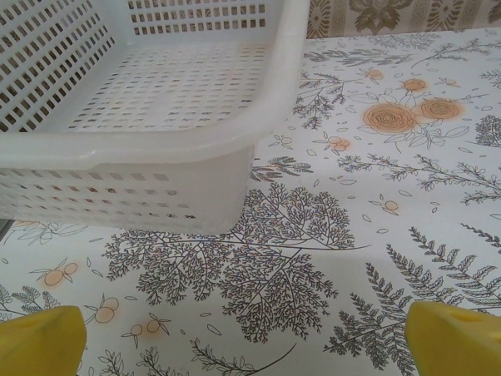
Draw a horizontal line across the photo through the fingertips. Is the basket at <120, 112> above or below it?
above
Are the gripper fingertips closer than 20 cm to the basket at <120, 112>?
no
